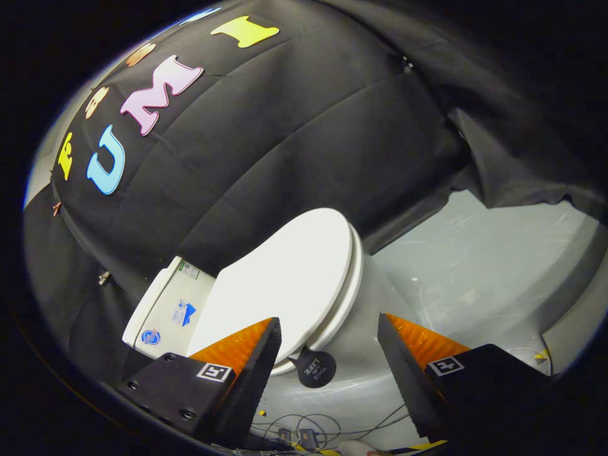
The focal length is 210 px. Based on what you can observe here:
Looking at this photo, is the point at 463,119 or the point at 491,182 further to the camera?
the point at 491,182

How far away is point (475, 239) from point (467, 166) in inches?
16.66

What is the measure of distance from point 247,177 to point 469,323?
0.83 m

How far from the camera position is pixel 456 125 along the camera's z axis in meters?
0.53

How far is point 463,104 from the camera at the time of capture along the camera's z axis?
40.6cm

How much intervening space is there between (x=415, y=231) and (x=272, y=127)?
25.97 inches

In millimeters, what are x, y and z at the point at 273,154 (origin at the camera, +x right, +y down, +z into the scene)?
(-106, -277, 640)

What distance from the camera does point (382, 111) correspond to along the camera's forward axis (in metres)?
0.56

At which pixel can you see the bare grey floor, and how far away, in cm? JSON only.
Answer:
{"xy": [487, 266], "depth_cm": 40.4}

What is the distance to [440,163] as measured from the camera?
655mm

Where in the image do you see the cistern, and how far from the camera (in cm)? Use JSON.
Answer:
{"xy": [170, 310], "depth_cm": 41.8}

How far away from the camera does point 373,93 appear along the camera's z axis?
1.722ft

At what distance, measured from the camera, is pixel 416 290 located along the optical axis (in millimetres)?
508

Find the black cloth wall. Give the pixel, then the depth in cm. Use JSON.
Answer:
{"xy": [297, 139], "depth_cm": 61.7}

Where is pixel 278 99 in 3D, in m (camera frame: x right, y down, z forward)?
(-0.096, -0.474, 0.542)

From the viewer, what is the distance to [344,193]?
0.71 m

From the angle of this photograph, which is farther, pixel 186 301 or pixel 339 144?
pixel 339 144

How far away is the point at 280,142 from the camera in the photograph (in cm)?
62.1

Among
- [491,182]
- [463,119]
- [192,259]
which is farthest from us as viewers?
[192,259]

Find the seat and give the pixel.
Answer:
[342, 310]

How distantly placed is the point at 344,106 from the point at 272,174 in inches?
14.04
